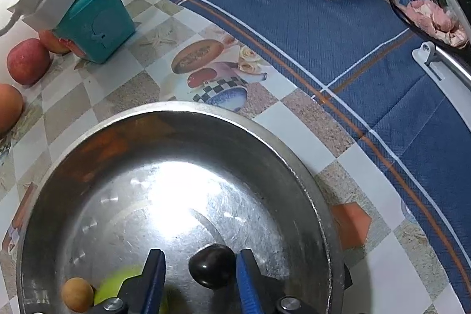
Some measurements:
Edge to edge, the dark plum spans 2.7 cm.
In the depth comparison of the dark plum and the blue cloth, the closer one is the dark plum.
